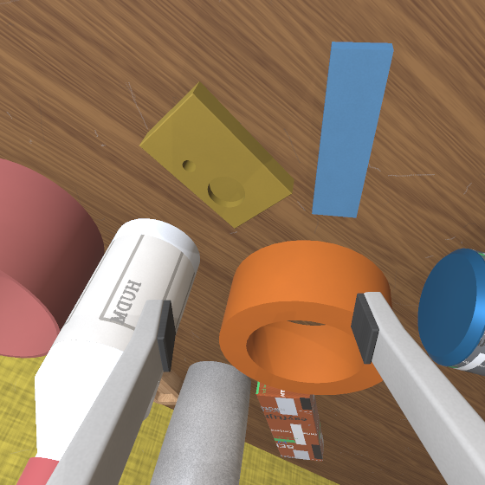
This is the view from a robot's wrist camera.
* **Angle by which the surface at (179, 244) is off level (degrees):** 89 degrees
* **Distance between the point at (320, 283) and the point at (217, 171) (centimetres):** 9 cm
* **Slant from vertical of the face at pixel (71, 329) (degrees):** 1 degree
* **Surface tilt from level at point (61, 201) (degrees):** 88 degrees
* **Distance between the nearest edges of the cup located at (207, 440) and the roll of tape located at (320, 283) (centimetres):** 8 cm
